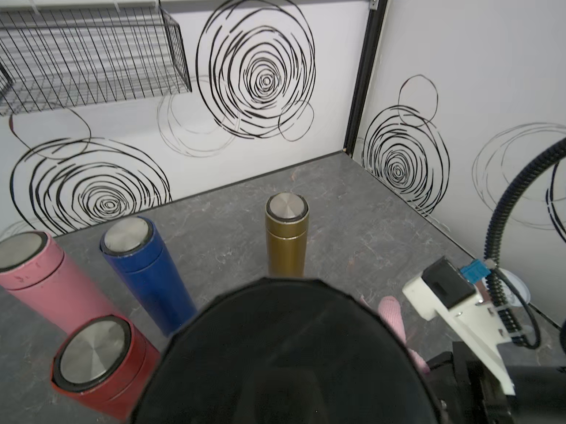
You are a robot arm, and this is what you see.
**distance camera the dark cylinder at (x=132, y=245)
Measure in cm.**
roughly 29.1 centimeters

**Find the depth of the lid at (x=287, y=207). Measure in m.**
roughly 0.340 meters

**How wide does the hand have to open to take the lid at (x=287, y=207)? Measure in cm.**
roughly 5.7 centimeters

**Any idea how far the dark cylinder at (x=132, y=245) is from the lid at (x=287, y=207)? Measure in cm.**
roughly 19.6 centimeters

